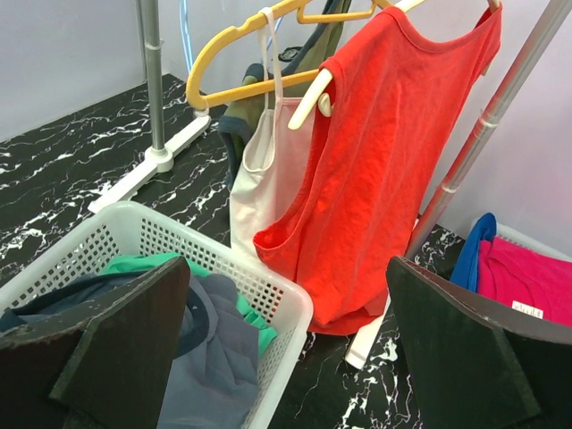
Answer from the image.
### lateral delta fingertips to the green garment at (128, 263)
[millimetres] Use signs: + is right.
-230

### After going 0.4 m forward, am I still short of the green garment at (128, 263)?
No

